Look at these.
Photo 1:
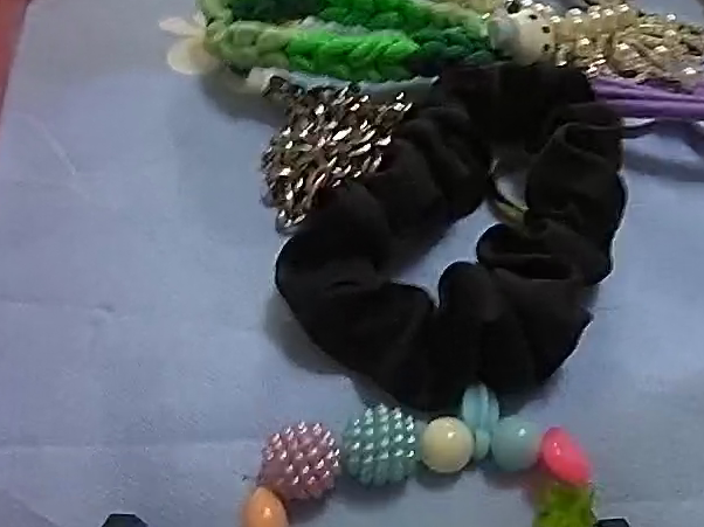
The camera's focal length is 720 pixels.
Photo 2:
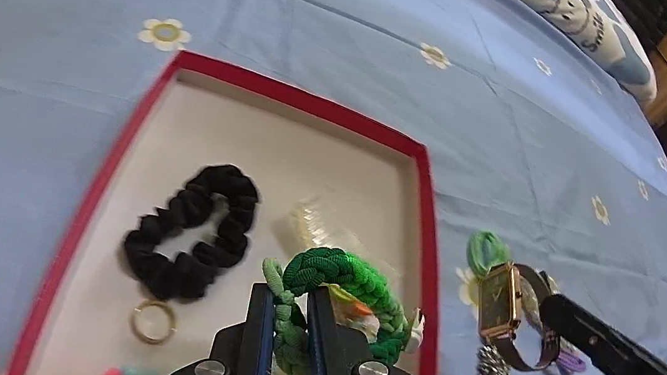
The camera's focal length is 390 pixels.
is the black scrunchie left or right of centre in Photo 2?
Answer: Left.
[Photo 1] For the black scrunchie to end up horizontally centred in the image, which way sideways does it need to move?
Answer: Left.
